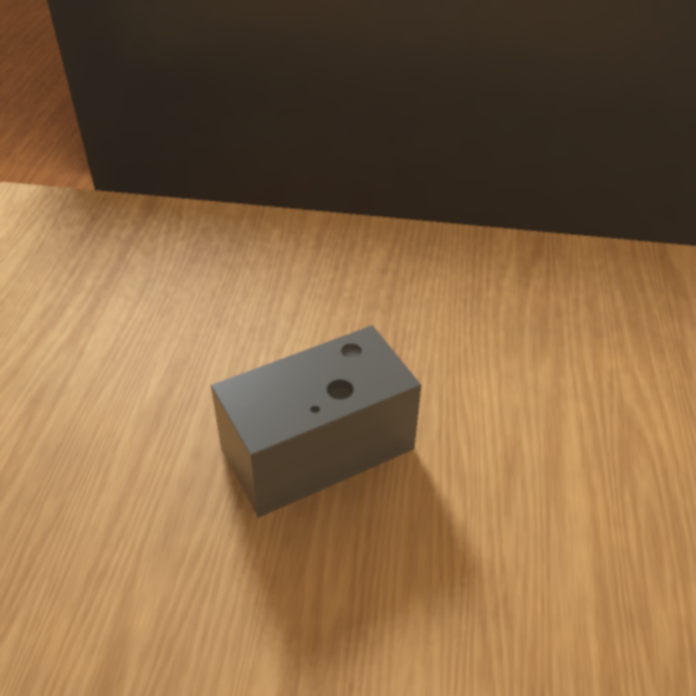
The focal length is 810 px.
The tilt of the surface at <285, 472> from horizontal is 90°.
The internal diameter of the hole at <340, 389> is 19 mm.
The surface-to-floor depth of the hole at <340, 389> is 8 mm.
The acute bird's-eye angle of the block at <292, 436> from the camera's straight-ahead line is 61°.
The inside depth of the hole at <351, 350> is 4 mm.
